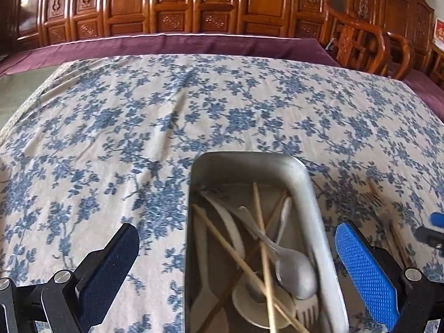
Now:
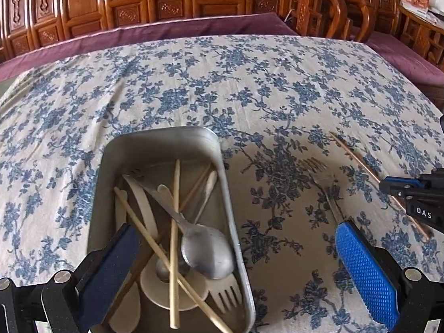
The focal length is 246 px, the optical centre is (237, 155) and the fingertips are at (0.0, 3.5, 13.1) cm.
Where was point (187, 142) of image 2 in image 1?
[270, 168]
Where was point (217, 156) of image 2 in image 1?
[301, 185]
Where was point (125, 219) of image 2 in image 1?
[206, 236]
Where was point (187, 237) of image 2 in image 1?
[280, 259]
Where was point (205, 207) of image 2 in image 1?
[284, 231]
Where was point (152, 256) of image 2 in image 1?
[242, 276]
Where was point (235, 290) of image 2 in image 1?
[316, 309]
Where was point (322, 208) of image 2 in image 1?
[379, 238]
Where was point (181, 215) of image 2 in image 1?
[268, 238]
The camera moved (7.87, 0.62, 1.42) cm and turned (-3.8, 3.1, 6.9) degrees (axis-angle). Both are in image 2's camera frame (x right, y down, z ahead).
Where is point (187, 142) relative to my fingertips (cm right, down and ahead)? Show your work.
In image 1: (270, 168)
Lens distortion: small
Corrected for the turn = (270, 168) rotated by (3.8, -3.1, -6.9) degrees = (257, 148)
Disparity in x = 257 − 187 = 70 px
Pixels from centre = 257 − 237 = 20 px
Depth = (focal length × move right − pixels from centre × move ahead) ÷ disparity = (246 × 7.87 − 20 × 1.42) ÷ 70 = (1936.02 − 28.4) ÷ 70 = 1907.62 ÷ 70 = 27.3 cm
Right of the camera ≈ -5.7 cm
Down from the camera ≈ -1.4 cm
Offset = (right, down, depth) − fingertips = (-5.7, -1.4, 27.3) − (0.0, 3.5, 13.1) = (-5.7, -4.9, 14.2) cm
Between the fingers? no
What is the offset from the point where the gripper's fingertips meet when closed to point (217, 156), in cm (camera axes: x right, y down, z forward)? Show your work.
In image 1: (301, 185)
Lens distortion: small
Corrected for the turn = (301, 185) rotated by (3.8, -3.1, -6.9) degrees = (289, 161)
Disparity in x = 289 − 217 = 72 px
Pixels from centre = 289 − 237 = 52 px
Depth = (focal length × move right − pixels from centre × move ahead) ÷ disparity = (246 × 7.87 − 52 × 1.42) ÷ 72 = (1936.02 − 73.84) ÷ 72 = 1862.18 ÷ 72 = 25.9 cm
Right of the camera = (x − centre x) × depth ÷ focal length = (217 − 237) × 25.9 ÷ 246 = -2.1 cm
Down from the camera = (y − centre y) × depth ÷ focal length = (156 − 155) × 25.9 ÷ 246 = 0.1 cm
Offset = (right, down, depth) − fingertips = (-2.1, 0.1, 25.9) − (0.0, 3.5, 13.1) = (-2.1, -3.4, 12.8) cm
Between the fingers? no
